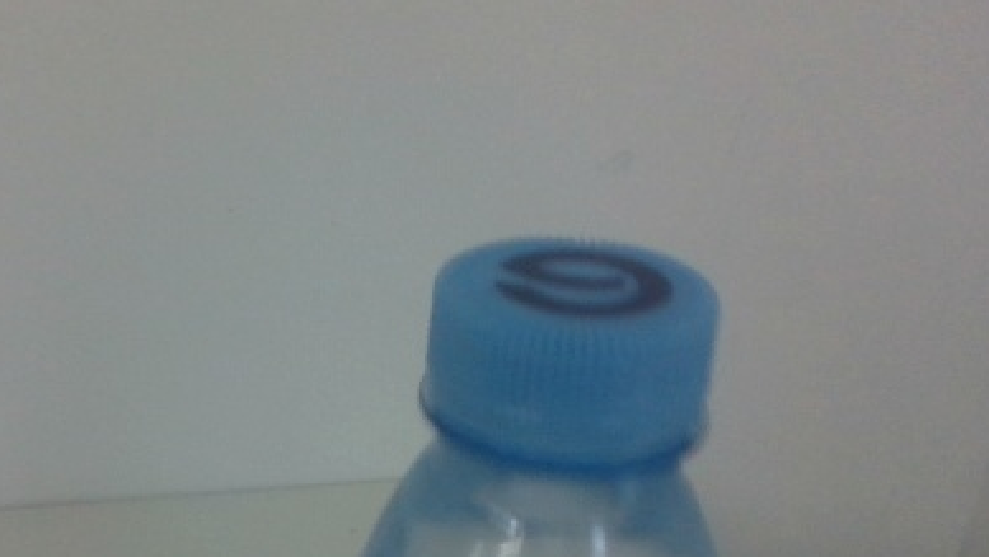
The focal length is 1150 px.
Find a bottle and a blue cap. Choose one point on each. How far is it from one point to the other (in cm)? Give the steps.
Bottle: pixel (550, 553), depth ≈ 37.7 cm
Blue cap: pixel (573, 321), depth ≈ 38.5 cm
Difference across the image ≈ 7.7 cm
Depth difference = 38.5 - 37.7 = 0.8 cm
Straight-line distance = sqrt(difference across the image^2 + depth difference^2) = sqrt(7.7^2 + 0.8^2) = 7.7 cm
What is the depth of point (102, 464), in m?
0.39
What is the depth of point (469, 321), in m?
0.38
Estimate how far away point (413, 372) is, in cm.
39.1
